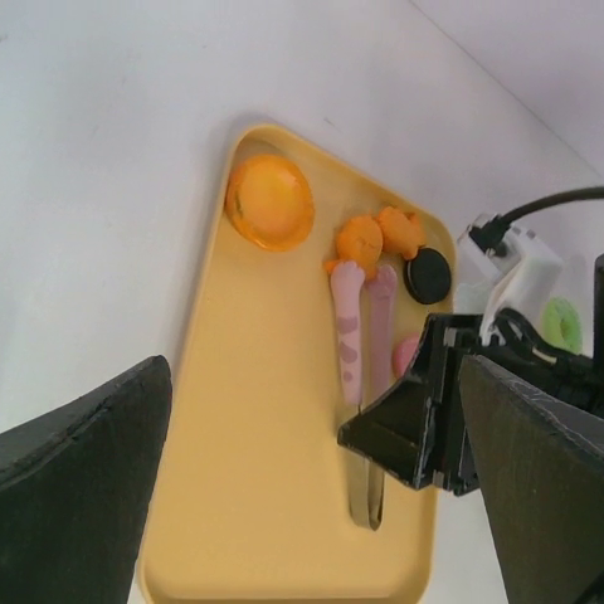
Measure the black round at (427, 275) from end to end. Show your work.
Real span ≈ 4.8 cm
Edges: (427, 247), (427, 305)
Span in the image = 305 - 247 = 58 px
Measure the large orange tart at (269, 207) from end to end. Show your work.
Real span ≈ 6.6 cm
Edges: (269, 154), (269, 251)
Span in the image = 251 - 154 = 97 px
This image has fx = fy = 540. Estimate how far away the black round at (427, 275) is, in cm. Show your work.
Distance = focal length × real span / span in the image = 540 × 4.8 / 58 = 44.7 cm
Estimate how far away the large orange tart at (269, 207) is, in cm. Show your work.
Distance = focal length × real span / span in the image = 540 × 6.6 / 97 = 36.7 cm
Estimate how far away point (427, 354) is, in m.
0.310
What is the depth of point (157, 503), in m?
0.296
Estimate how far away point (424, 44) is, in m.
0.513
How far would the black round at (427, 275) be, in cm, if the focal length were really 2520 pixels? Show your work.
Distance = focal length × real span / span in the image = 2520 × 4.8 / 58 = 208.6 cm
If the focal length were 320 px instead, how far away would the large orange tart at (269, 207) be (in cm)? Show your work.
Distance = focal length × real span / span in the image = 320 × 6.6 / 97 = 21.8 cm
